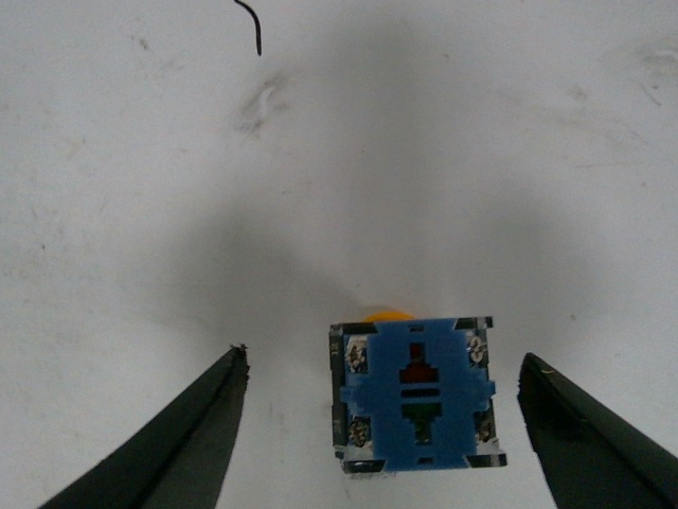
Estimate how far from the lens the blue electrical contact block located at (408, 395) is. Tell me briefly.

Estimated at 8.5 cm.

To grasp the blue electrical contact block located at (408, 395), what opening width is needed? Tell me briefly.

The blue electrical contact block located at (408, 395): about 3.3 cm.

